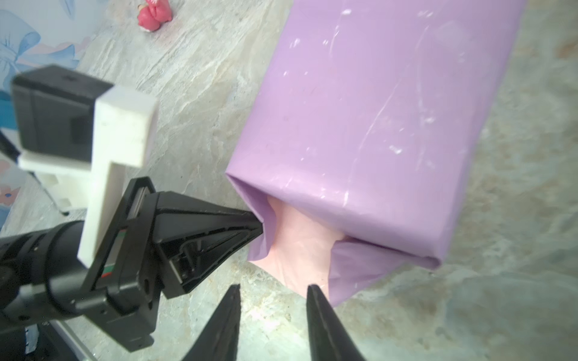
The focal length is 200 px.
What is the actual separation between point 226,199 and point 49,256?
0.139 meters

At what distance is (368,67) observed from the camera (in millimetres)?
123

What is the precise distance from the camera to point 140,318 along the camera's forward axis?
4.49 inches

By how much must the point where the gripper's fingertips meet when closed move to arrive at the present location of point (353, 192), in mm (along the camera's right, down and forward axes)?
(44, -44, 16)

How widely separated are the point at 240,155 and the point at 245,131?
0.72 inches

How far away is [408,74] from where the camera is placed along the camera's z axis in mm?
115

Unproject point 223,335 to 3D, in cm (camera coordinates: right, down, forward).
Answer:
(-1.6, 4.7, 6.5)

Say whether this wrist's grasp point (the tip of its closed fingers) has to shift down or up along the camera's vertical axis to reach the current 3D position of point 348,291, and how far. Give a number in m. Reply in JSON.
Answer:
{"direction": "down", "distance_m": 0.035}

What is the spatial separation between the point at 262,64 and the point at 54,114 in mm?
222

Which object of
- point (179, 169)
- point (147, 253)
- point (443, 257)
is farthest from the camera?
point (179, 169)

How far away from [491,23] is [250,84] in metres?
0.212

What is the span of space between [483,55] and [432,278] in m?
0.140

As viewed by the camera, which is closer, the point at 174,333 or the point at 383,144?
the point at 383,144

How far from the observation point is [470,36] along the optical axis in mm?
108

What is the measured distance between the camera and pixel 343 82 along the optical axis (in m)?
0.127

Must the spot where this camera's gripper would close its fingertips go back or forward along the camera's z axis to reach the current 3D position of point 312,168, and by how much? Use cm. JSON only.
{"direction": "forward", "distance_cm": 2.8}

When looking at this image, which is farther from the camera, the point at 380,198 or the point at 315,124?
the point at 315,124

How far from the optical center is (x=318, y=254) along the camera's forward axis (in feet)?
0.605

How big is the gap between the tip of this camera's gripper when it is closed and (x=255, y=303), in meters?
0.119

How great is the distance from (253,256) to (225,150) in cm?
12.1

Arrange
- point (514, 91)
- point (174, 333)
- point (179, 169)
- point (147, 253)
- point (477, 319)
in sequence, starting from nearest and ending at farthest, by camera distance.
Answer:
point (147, 253) → point (477, 319) → point (514, 91) → point (174, 333) → point (179, 169)

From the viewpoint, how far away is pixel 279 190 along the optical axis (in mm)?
129

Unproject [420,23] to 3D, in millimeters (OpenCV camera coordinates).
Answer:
(86, -86, 119)

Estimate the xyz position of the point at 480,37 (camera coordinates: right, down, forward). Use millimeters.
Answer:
(108, -70, 106)

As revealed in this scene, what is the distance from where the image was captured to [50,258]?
0.394 feet

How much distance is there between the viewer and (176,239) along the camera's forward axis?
0.431 feet
